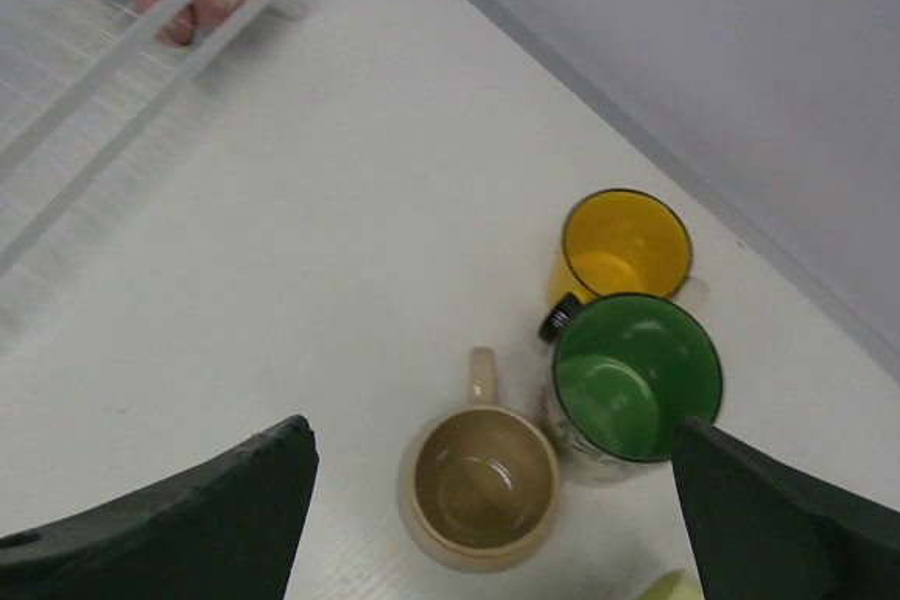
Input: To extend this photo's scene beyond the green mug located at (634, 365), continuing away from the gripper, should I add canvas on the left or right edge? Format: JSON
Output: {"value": "right"}
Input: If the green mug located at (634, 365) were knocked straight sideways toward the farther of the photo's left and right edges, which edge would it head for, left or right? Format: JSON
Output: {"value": "left"}
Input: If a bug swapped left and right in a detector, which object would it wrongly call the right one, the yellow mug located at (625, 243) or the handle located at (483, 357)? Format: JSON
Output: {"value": "the handle"}
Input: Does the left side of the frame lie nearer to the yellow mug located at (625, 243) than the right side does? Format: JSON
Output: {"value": "no"}
